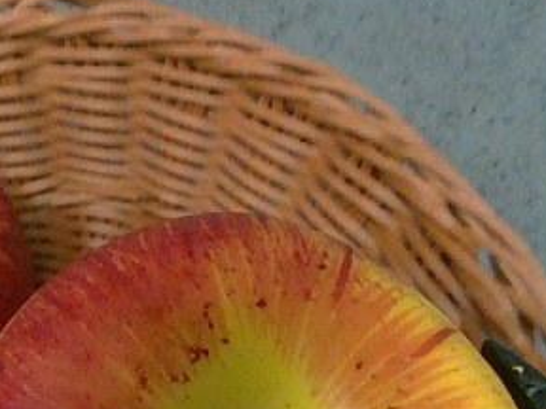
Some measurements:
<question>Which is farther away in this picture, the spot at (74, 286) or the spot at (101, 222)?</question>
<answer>spot at (101, 222)</answer>
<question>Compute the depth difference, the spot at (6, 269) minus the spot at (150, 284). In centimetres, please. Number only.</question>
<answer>8.0</answer>
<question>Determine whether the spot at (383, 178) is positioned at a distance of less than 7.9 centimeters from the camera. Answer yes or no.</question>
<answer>No</answer>
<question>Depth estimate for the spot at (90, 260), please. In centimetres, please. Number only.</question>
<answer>8.2</answer>
